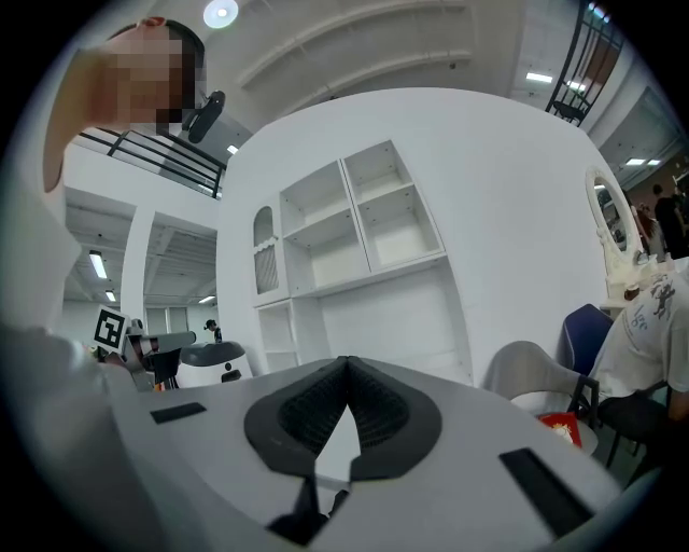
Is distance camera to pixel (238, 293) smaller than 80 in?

Yes

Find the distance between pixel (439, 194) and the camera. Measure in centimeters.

It's roughly 75.5 cm from the lens.

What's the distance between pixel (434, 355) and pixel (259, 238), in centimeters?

My estimate is 114.9 cm.

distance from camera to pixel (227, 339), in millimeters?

It's 1379 mm away.

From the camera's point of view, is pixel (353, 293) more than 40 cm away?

Yes

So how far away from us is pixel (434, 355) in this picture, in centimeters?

It's roughly 69.6 cm from the lens.

